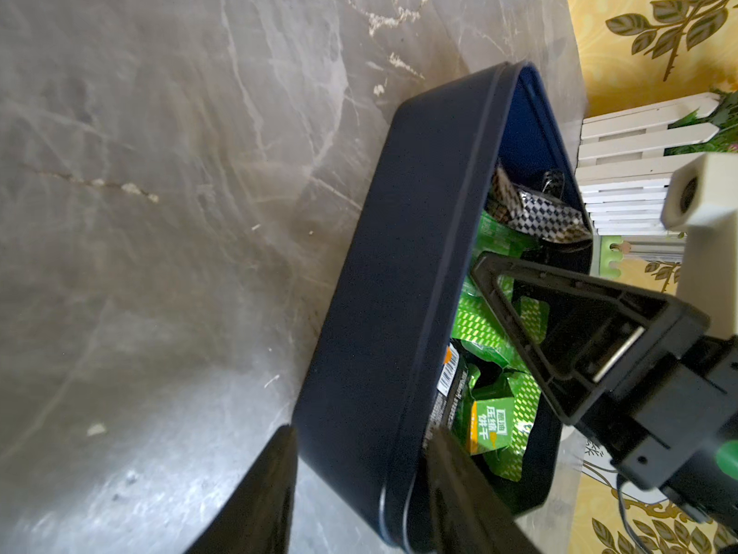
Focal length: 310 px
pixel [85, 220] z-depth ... 3.1 inches
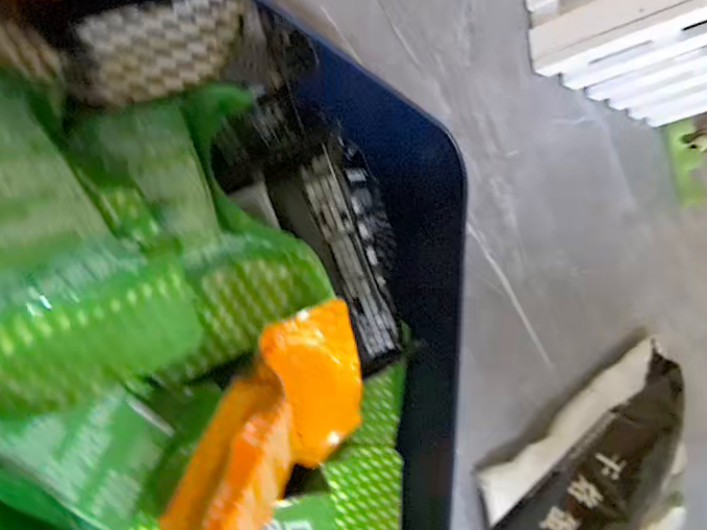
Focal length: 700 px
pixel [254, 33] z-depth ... 7.9 inches
